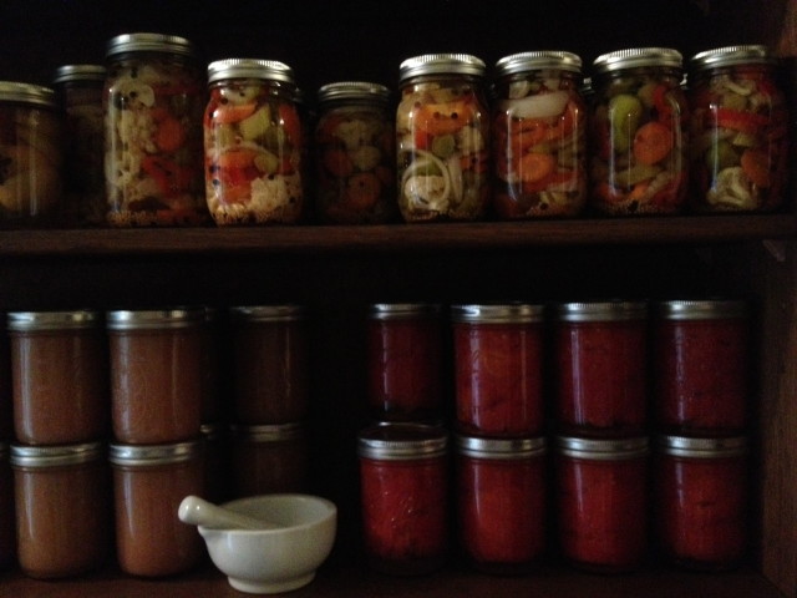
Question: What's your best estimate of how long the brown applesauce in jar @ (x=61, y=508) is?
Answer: about 11.8cm

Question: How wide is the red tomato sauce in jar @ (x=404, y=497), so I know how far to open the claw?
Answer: about 7.6cm

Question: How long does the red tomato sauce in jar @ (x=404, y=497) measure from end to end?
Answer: about 13.6cm

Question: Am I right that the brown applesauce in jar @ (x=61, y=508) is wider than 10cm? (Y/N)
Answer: N

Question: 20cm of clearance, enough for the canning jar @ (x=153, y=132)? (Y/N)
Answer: Y

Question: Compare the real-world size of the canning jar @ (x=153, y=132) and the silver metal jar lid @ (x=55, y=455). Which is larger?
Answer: the canning jar

